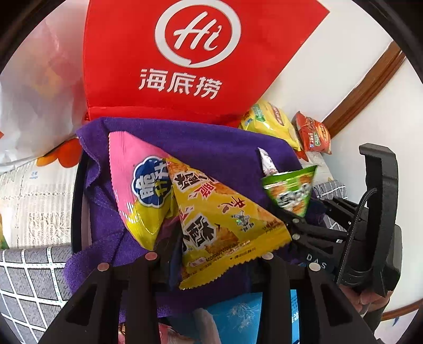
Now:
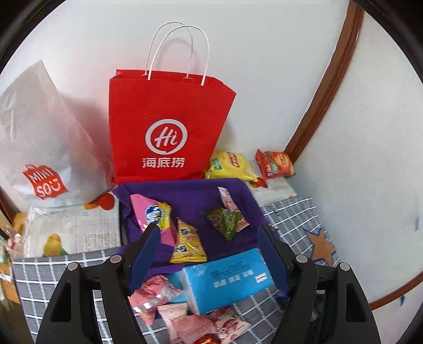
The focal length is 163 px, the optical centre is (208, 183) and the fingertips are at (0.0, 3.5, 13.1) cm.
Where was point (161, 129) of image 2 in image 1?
[192, 15]
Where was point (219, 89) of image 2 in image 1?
out of view
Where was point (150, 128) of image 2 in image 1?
[171, 9]
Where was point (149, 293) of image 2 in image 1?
out of view
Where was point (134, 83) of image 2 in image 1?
out of view
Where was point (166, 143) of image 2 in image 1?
[197, 43]
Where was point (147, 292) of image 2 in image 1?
out of view
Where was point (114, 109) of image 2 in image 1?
out of view
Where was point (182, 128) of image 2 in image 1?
[234, 22]
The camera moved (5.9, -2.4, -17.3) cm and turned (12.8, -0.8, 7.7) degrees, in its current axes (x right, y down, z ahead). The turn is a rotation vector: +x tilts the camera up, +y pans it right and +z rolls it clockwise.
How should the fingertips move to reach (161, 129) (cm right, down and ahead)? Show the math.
In image 1: (192, 15)
Lens distortion: too large to triangulate
Estimated depth ≈ 29.0 cm
Right of the camera ≈ -9.0 cm
Down from the camera ≈ -10.3 cm
From the fingertips = (right, down, depth) − fingertips = (-9.0, -10.3, 29.0) − (0.0, 3.5, 13.1) = (-9.0, -13.8, 15.9) cm
Between the fingers? no
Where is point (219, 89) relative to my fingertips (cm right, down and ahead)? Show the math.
In image 1: out of view, so can't triangulate
Estimated depth ≈ 25.8 cm
Right of the camera ≈ 1.9 cm
Down from the camera ≈ -16.9 cm
From the fingertips = (right, down, depth) − fingertips = (1.9, -16.9, 25.8) − (0.0, 3.5, 13.1) = (1.9, -20.4, 12.7) cm
Between the fingers? no
